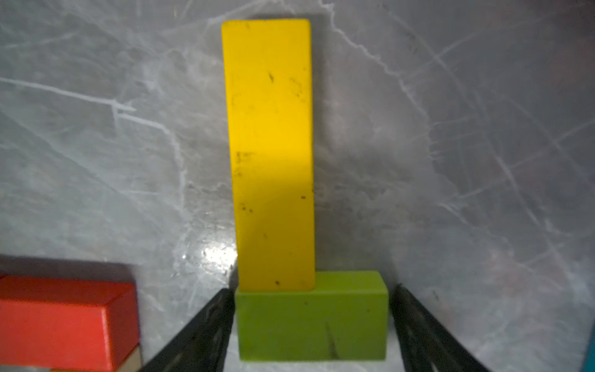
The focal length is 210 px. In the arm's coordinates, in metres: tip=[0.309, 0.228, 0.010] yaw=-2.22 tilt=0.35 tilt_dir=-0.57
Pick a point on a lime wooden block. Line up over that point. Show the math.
Lime wooden block: at (312, 322)
Spot straight below the gripper: (304, 301)
Error right in the image ~ 0.004 m
Error up in the image ~ 0.000 m
Image right, in the arm's axes = (cos(yaw), sin(yaw)) = (cos(-2.22), sin(-2.22)) = (-0.605, -0.797)
Image up, in the arm's axes = (-sin(yaw), cos(yaw)) = (0.797, -0.605)
Move = error right * image right + error up * image up = 0.004 * (-0.605, -0.797) + 0.000 * (0.797, -0.605) = (-0.002, -0.003) m
Target = tip + move = (0.309, 0.228) + (-0.002, -0.003) = (0.307, 0.225) m
Distance to move = sqrt((-0.002)**2 + (-0.003)**2) = 0.004 m
Lined up to begin with (within 0.02 m)? 0.004 < 0.02, so yes
